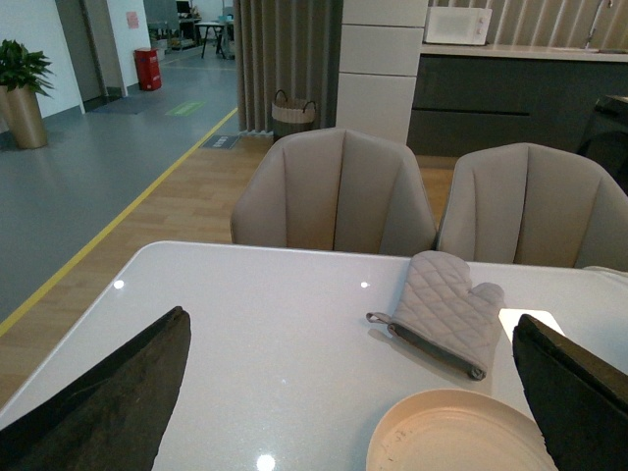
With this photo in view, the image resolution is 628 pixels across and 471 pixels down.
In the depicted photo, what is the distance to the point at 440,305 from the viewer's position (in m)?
0.60

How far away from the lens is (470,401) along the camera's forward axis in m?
0.45

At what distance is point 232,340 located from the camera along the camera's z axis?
0.57m

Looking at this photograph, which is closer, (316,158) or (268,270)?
(268,270)

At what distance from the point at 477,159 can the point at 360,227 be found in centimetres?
30.3

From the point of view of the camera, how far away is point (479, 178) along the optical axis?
871mm

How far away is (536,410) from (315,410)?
415mm

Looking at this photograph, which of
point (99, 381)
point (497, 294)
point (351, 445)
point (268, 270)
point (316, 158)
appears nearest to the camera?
point (99, 381)

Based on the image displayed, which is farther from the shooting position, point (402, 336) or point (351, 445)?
point (402, 336)

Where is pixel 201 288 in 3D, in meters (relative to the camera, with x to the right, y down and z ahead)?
(-0.194, 0.084, 0.678)

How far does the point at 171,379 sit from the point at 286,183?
31.87 inches

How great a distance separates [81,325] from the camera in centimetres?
58.8

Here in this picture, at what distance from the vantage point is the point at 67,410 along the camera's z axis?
6.4cm

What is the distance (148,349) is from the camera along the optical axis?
0.08 meters

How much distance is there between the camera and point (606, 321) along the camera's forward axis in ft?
2.03

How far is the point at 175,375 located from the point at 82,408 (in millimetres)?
28

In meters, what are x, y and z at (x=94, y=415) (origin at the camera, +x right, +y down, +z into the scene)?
(-0.036, 0.029, 0.064)

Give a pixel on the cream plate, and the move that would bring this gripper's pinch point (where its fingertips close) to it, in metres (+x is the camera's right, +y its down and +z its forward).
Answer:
(461, 436), offset (0.157, 0.198, 0.333)
